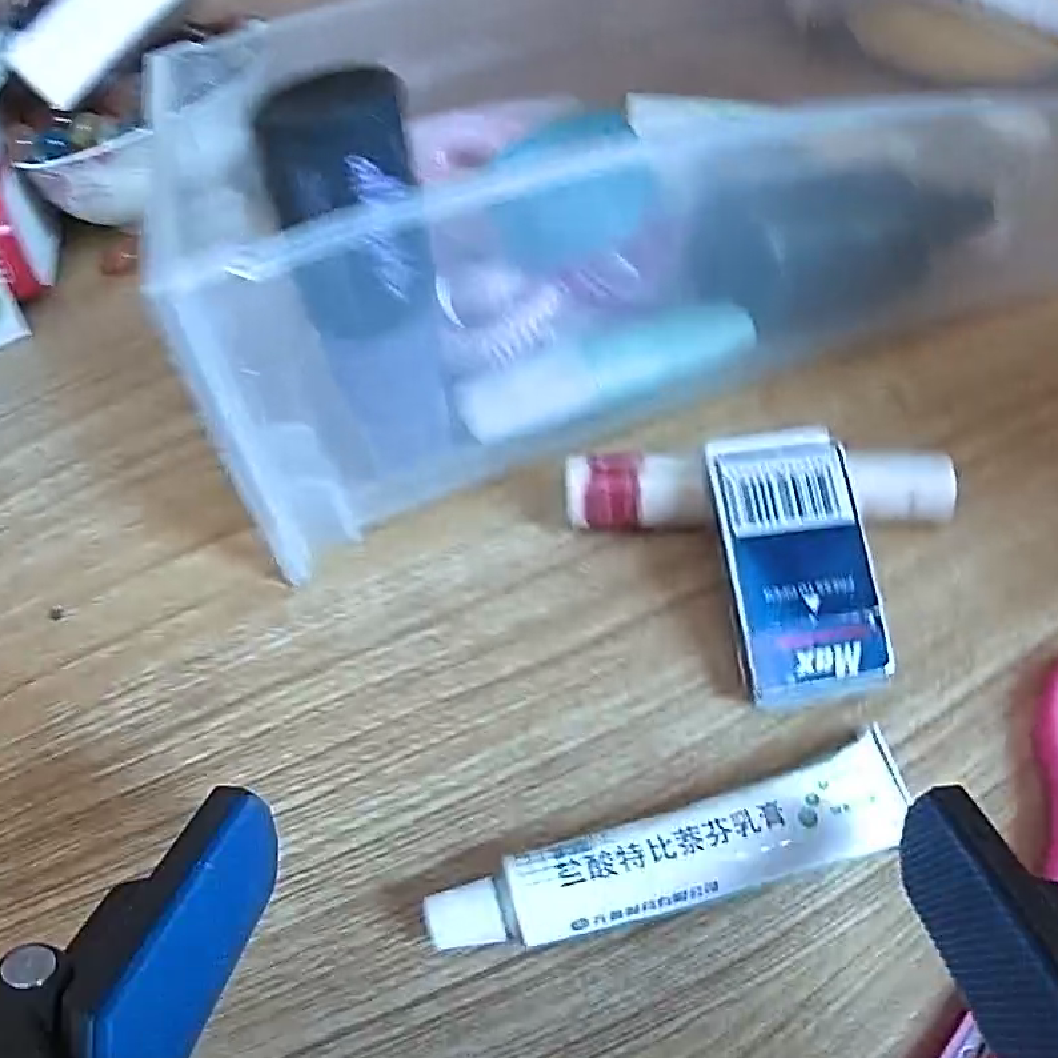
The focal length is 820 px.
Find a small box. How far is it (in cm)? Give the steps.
Position in the image: (808, 608)
Edge pixels: (775, 433), (824, 699)
Span in the image = √((824 − 775)² + (699 − 433)²) = 270 px
Real span ≈ 5.2 cm
Depth = focal length × real span ÷ span in the image = 820 × 5.2 ÷ 270 = 15.8 cm
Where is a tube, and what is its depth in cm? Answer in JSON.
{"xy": [838, 806], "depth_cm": 12.6}
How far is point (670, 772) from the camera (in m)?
0.142
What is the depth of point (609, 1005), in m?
0.118
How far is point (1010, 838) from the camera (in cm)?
13.0
